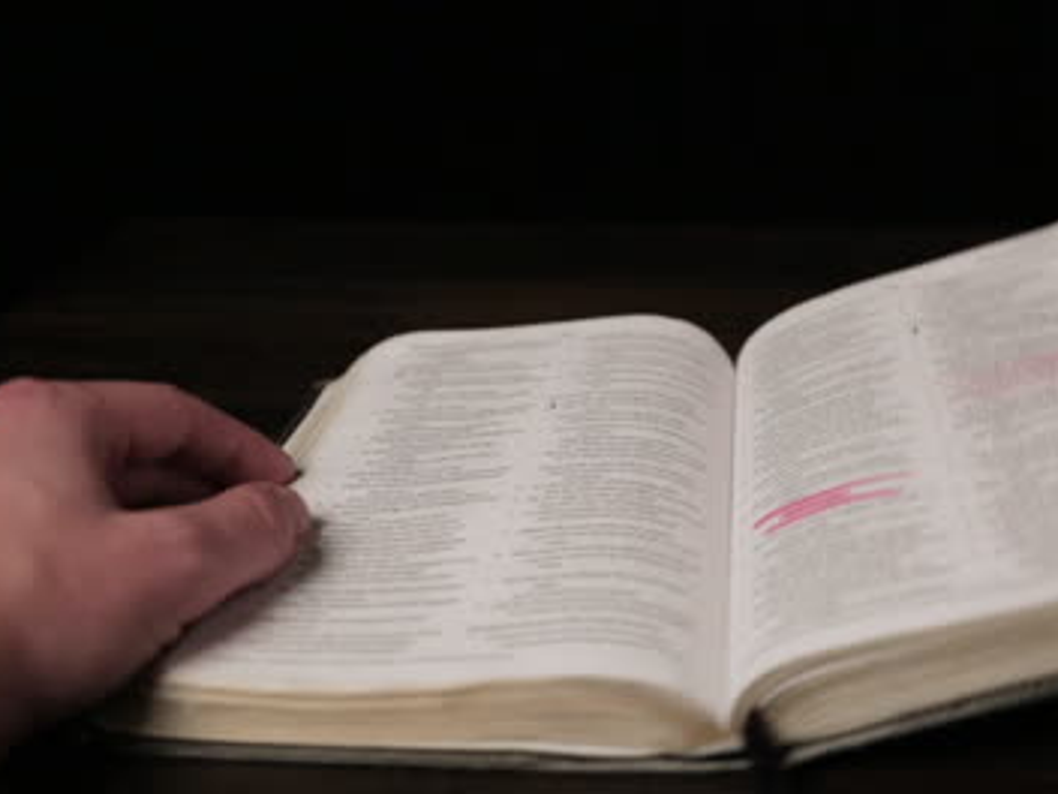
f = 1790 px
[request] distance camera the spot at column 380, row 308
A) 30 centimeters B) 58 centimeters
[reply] B)
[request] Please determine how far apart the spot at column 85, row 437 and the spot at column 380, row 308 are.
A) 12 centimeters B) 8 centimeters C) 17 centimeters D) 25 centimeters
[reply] C)
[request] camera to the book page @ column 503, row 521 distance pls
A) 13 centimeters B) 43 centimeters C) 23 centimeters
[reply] B)
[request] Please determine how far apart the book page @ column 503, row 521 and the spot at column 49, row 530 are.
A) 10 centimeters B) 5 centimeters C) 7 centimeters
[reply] A)
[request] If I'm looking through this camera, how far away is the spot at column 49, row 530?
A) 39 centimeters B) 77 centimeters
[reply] A)
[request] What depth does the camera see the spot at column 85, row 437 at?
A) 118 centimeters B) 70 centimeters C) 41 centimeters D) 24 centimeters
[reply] C)
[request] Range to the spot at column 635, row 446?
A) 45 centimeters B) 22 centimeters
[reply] A)
